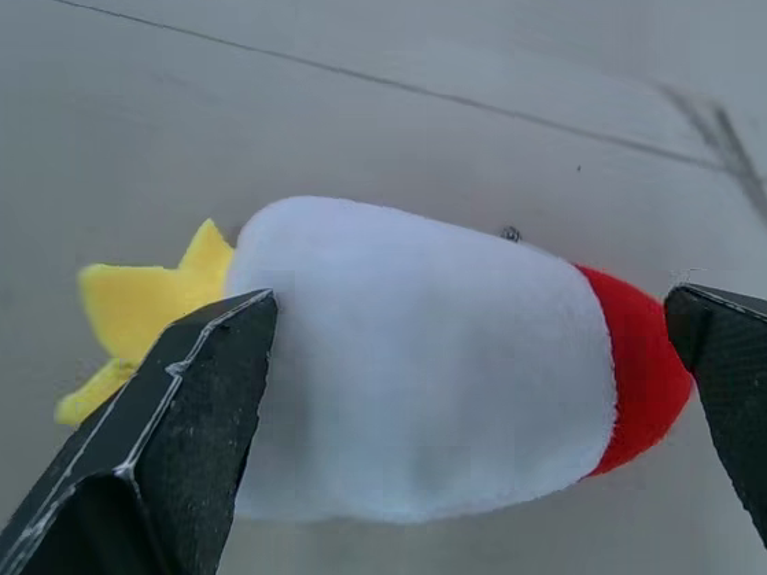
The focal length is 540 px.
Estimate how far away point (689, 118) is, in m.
0.169
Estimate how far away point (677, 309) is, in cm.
9.5
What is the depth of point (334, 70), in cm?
16.0
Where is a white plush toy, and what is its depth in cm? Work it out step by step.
Position in the image: (428, 373)
Edges: (353, 516), (406, 213)
Size in pixels = √((406 - 353)² + (516 - 213)²) = 308 px
True size ≈ 5.7 cm
Depth = focal length × true size / size in pixels = 540 × 5.7 / 308 = 10.0 cm
